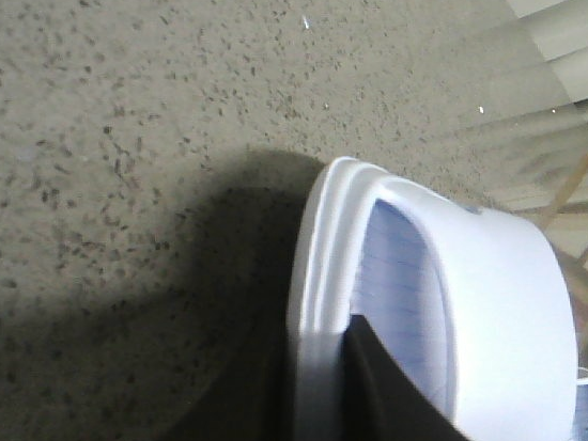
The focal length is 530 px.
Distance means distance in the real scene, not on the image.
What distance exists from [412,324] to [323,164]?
0.074m

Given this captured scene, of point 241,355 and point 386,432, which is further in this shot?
point 241,355

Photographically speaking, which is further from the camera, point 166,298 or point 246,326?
point 246,326

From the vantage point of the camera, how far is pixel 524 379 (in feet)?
0.491

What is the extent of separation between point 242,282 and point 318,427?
6.6 cm

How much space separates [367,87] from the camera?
0.246 metres

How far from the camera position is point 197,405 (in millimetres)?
79

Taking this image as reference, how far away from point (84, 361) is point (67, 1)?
83 millimetres

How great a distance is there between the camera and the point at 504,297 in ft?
0.502

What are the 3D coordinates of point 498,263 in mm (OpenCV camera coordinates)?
(62, 13, 159)

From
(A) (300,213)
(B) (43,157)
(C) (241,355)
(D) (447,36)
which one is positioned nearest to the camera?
(C) (241,355)

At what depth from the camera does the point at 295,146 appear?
0.191 metres

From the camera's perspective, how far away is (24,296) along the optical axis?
0.109 meters

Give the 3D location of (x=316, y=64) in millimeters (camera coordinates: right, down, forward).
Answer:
(9, -63, 212)

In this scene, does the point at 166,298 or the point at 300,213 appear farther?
the point at 300,213

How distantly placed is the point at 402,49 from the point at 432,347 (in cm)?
18.9

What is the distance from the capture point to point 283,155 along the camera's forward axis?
0.185m

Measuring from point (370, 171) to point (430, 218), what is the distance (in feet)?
0.077

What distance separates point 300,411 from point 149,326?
0.164 ft

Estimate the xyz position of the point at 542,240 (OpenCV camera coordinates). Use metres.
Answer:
(0.087, 0.007, 0.184)

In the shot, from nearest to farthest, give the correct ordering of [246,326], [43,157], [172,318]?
[43,157]
[172,318]
[246,326]

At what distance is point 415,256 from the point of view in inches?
6.27

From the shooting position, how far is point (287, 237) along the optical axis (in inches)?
7.03
